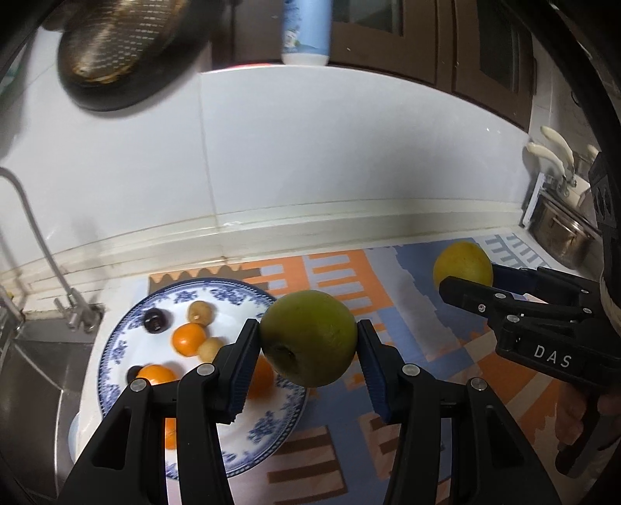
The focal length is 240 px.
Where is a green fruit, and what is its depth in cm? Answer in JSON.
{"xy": [308, 338], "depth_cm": 9.6}
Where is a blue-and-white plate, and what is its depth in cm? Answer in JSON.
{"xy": [117, 349], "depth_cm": 18.2}
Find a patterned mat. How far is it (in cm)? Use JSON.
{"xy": [408, 310], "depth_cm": 25.1}
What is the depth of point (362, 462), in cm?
13.0
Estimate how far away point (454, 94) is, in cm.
29.7
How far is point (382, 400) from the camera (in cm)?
6.8
